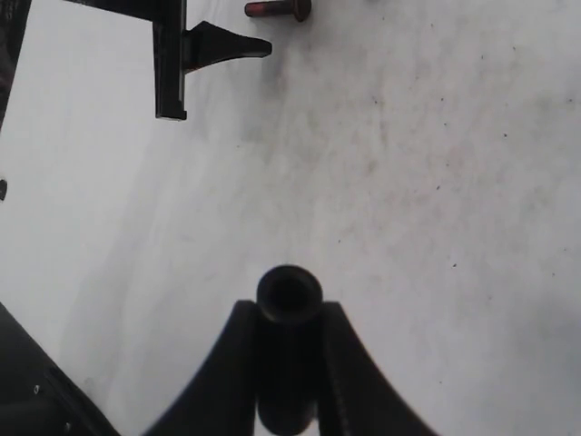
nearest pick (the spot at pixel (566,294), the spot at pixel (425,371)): the spot at pixel (566,294)
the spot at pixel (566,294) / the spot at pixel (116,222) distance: 0.376 m
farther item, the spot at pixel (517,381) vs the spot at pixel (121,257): the spot at pixel (121,257)
